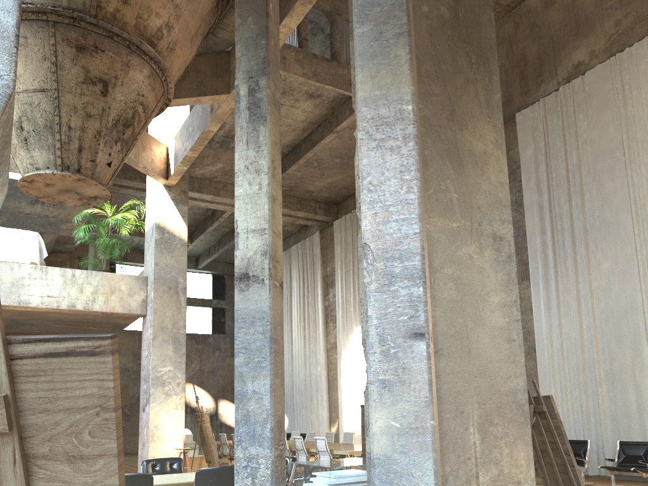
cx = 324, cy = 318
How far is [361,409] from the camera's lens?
617cm

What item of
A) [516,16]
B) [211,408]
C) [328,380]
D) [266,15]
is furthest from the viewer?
[211,408]

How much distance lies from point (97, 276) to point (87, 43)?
5.45 meters

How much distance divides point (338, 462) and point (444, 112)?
2104cm

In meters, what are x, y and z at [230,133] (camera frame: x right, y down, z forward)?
(-2.64, -5.21, 15.73)

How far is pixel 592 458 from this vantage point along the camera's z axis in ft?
37.6

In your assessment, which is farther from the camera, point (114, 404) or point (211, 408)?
point (211, 408)

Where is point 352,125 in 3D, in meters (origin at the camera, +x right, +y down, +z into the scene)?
(0.80, -5.36, 15.47)

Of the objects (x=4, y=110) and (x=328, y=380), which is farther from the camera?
(x=328, y=380)

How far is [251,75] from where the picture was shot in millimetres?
4853

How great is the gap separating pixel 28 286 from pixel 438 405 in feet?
25.9

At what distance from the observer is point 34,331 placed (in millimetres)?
14854

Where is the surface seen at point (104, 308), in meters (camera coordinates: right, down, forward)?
(-3.83, -0.17, 9.72)

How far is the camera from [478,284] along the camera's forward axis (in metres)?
4.16

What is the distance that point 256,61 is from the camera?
486 cm

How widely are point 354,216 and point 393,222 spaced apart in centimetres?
1721

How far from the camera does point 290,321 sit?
77.5 ft

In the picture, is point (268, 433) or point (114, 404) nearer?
point (114, 404)

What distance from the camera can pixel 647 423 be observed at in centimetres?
1055

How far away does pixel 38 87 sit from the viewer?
490 cm

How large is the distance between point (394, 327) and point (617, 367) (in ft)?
32.7

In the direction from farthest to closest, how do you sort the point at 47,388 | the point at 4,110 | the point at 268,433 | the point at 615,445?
the point at 615,445 > the point at 268,433 > the point at 4,110 > the point at 47,388

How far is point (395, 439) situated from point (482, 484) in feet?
4.68
